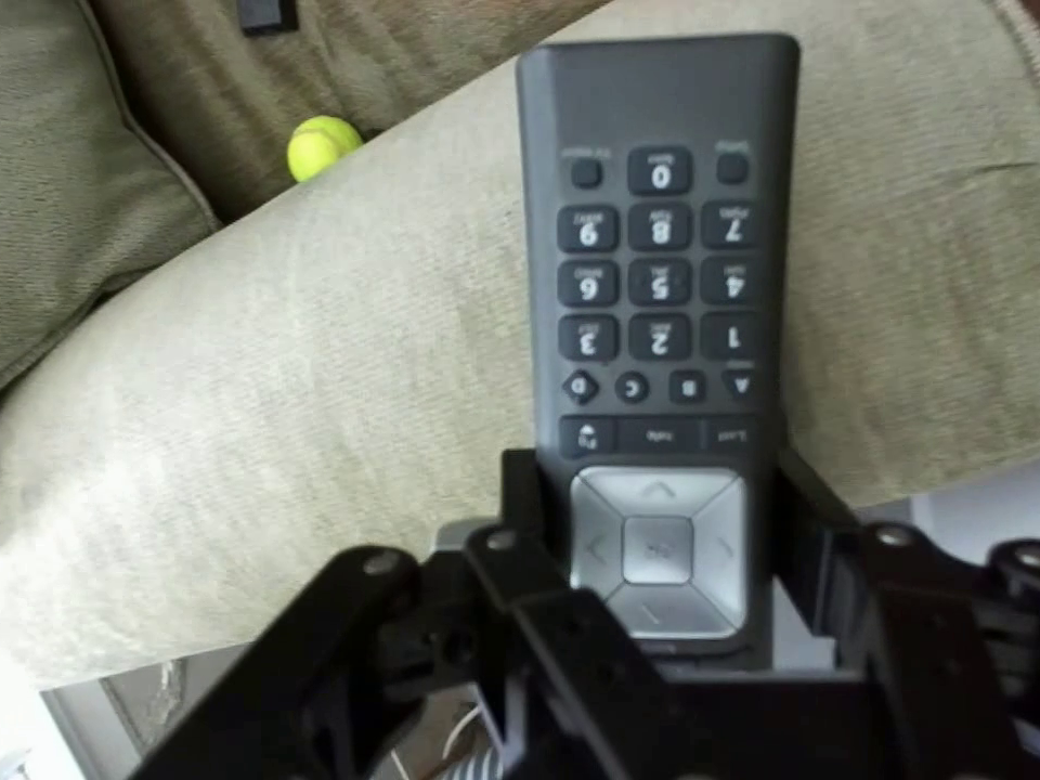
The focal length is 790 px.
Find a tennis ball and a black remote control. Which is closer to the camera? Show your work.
Tennis ball: pixel (327, 139), depth ≈ 64.7 cm
Black remote control: pixel (655, 117), depth ≈ 14.1 cm
Compare the depths: 14.1 < 64.7
Closer: black remote control
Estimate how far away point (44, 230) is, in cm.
55.3
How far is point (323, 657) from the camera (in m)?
0.096
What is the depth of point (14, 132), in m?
0.552
